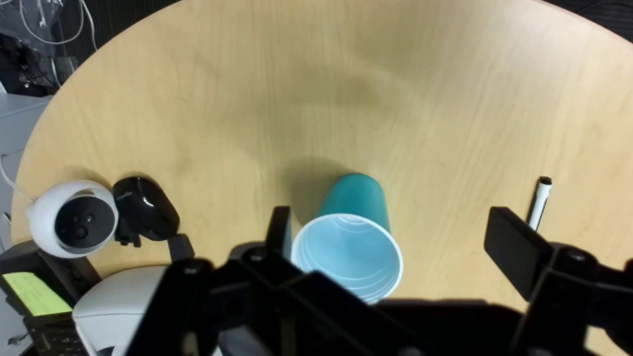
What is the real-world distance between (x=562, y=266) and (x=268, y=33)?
0.322 meters

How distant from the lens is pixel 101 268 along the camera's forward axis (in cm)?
52.2

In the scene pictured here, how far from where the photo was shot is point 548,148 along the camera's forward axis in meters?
0.360

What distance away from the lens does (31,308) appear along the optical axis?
20.09 inches

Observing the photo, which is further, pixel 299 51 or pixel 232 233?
pixel 232 233

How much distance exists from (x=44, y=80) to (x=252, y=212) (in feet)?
4.033

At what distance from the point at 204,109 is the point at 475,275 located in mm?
368

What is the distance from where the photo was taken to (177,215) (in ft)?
1.503

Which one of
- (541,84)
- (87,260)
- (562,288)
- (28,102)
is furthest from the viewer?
(28,102)

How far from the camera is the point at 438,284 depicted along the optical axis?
1.474 ft

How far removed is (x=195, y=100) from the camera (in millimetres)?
393

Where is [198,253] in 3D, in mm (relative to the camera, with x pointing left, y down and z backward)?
(161, 98, -483)

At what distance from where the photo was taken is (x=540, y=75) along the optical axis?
1.094 feet

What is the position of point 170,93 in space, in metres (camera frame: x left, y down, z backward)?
(0.161, -0.094, -0.394)

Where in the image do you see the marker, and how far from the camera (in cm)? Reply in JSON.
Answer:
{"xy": [540, 202], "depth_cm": 37.9}

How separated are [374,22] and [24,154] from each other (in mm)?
458

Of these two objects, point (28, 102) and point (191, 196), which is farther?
point (28, 102)

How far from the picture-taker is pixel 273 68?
0.368 meters

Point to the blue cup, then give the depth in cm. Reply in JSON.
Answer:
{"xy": [352, 243], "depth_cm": 39.2}
